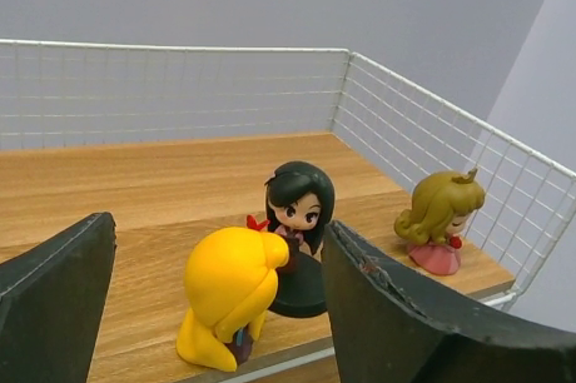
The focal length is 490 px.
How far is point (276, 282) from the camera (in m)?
0.18
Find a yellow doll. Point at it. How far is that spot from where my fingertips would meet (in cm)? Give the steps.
Where the fingertips would meet: pixel (216, 228), depth ~ 14.9 cm
Yellow doll: pixel (231, 278), depth ~ 17.4 cm
Forward = object depth - fingertip depth = 17.4 - 14.9 = 2.5 cm
Right of the fingertips ~ 0.4 cm
Down from the fingertips ~ 2.0 cm
Distance = sqrt(forward**2 + right**2 + down**2) = sqrt(2.5**2 + 0.4**2 + 2.0**2) = 3.2 cm
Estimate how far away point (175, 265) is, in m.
0.24
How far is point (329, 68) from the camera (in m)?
0.39
